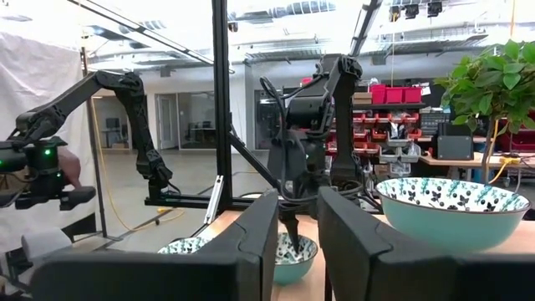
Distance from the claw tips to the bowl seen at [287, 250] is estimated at 41cm.
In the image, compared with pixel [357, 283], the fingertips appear higher.
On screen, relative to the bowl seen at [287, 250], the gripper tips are higher.
